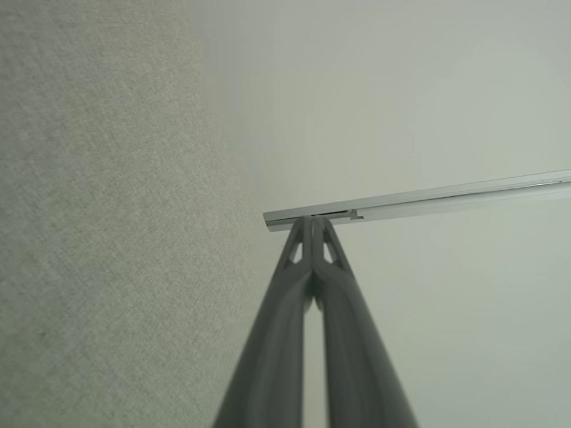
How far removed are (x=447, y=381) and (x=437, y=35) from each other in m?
1.091

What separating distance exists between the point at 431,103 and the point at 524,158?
0.846 ft

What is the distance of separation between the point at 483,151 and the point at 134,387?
0.726 metres

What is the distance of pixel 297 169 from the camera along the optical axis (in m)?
0.719

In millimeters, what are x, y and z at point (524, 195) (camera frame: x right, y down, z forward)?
(569, -44, 626)

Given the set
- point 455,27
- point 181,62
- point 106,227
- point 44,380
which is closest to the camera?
point 44,380

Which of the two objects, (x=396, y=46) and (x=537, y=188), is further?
(x=537, y=188)

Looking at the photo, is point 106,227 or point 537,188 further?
point 537,188

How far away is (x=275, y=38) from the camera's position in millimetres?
586

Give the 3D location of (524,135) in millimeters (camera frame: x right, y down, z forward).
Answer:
(521, -171, 570)

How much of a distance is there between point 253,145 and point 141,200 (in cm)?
52.3

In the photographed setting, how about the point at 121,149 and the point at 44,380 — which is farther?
the point at 121,149

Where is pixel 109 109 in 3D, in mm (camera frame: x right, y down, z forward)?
(-112, -68, 196)

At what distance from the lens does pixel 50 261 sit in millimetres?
149

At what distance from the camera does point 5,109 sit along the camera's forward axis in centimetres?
13.9

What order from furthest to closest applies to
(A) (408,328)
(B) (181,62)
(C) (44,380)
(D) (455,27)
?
1. (A) (408,328)
2. (D) (455,27)
3. (B) (181,62)
4. (C) (44,380)

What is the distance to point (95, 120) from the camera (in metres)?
0.184

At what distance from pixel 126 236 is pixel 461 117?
654 mm

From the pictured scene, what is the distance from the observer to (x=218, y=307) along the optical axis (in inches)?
10.98

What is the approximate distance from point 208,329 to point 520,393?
1.269m

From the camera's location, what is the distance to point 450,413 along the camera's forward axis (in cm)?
106.5

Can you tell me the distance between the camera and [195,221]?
267 mm

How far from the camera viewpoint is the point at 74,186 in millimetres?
166
